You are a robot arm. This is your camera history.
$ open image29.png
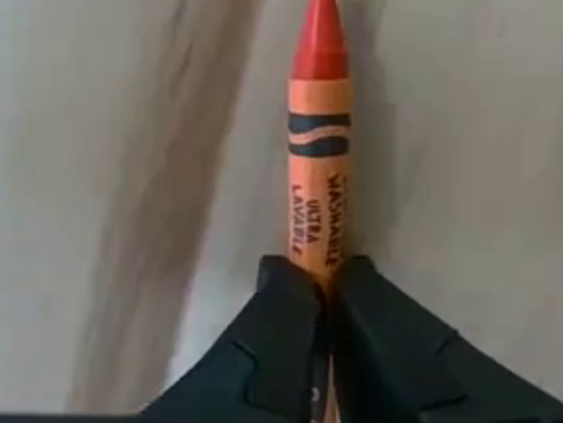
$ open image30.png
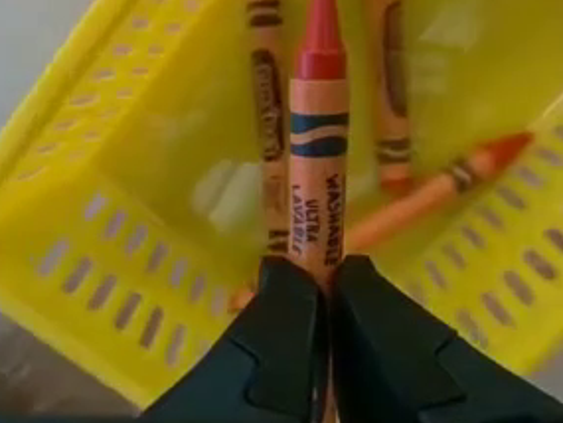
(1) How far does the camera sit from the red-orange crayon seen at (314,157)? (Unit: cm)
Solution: about 9.6 centimetres
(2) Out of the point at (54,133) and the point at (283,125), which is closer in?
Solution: the point at (54,133)
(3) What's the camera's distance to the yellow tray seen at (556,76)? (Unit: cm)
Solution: about 17.0 centimetres
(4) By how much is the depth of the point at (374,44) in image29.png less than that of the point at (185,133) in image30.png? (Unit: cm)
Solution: 7.3 centimetres
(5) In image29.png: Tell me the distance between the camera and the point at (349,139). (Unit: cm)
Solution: about 9.9 centimetres
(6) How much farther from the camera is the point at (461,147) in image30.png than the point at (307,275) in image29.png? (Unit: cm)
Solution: 7.8 centimetres
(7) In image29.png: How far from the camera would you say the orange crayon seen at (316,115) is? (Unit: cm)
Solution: about 9.5 centimetres
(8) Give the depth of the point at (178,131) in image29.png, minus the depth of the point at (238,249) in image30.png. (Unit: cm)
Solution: -8.1 centimetres
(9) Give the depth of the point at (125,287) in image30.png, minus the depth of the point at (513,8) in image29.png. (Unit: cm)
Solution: 5.5 centimetres
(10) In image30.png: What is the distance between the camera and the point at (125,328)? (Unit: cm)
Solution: about 14.7 centimetres
